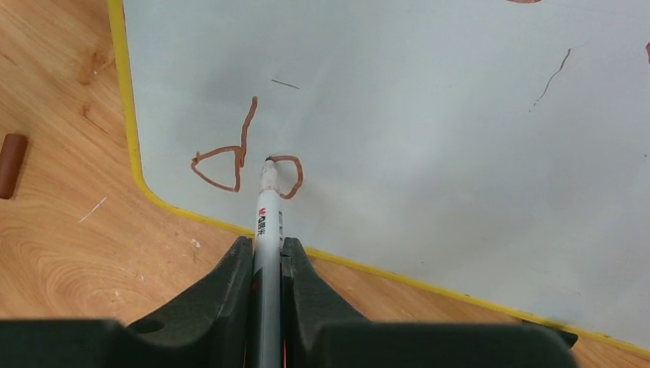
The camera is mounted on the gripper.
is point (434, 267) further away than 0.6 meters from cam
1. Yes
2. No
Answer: 2.
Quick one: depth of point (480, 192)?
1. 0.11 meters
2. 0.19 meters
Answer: 2.
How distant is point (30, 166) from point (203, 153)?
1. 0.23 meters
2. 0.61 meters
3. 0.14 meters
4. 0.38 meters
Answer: 3.
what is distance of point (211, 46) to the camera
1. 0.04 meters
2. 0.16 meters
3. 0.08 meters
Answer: 2.
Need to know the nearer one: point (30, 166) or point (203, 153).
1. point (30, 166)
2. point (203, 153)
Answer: 2.
